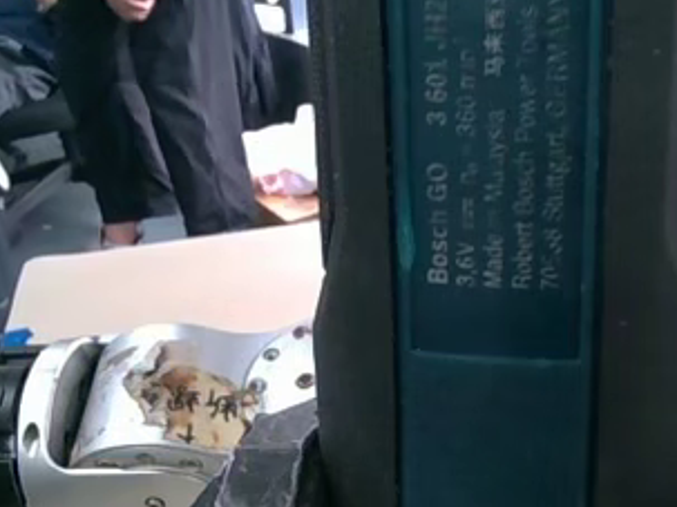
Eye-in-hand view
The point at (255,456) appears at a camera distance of 75 millimeters.
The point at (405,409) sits 66 millimeters from the camera.
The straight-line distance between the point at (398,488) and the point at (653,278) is 26 millimeters.
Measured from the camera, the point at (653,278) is 60 millimeters away.
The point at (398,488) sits 68 millimeters from the camera.
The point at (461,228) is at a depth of 62 millimeters.
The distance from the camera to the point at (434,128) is 62 millimeters.
